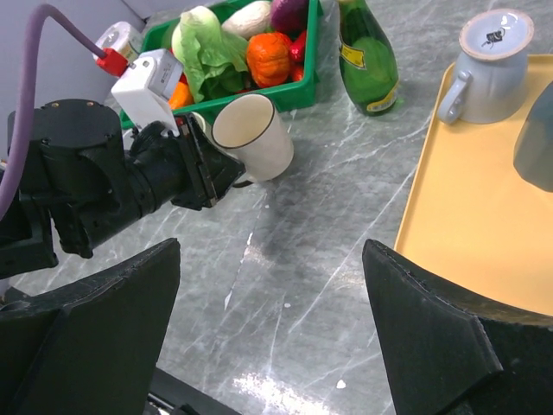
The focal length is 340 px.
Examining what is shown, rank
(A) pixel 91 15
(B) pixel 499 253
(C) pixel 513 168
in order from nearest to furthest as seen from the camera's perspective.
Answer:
1. (B) pixel 499 253
2. (C) pixel 513 168
3. (A) pixel 91 15

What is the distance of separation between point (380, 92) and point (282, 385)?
1.216 ft

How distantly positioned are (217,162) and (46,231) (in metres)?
0.181

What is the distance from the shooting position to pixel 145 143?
1.064ft

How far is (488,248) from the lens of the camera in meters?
0.356

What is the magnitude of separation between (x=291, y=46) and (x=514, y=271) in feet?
1.384

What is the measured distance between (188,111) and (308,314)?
0.363 meters

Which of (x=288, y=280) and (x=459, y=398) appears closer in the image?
(x=459, y=398)

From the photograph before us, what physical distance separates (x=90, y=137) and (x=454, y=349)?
0.240m

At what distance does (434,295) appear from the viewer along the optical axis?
85mm

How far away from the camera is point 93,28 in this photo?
30.40 inches

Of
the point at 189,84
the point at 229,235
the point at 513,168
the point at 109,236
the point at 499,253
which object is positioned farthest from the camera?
the point at 189,84

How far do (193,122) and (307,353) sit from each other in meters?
0.283

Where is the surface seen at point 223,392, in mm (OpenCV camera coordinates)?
(-72, 228, 411)

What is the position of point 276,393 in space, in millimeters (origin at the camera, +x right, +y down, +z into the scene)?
(-8, 215, 386)

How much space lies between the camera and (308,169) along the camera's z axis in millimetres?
485

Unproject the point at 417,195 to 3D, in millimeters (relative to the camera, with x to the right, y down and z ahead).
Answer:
(162, -12, 406)

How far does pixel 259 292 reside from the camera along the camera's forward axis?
0.443m

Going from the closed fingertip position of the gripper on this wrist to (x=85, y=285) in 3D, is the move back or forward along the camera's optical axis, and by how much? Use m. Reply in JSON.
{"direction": "back", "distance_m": 0.058}

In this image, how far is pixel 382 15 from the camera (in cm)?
54.1

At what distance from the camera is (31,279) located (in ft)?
2.103

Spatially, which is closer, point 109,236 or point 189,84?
point 109,236

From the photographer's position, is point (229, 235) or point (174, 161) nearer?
point (174, 161)

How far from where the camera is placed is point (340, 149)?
0.478 meters

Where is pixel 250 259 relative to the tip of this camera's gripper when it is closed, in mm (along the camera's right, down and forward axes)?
(-39, 56, 318)

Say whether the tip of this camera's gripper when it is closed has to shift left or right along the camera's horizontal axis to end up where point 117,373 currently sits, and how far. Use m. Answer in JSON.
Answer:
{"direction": "left", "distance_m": 0.041}

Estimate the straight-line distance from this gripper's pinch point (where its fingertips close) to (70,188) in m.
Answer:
0.174
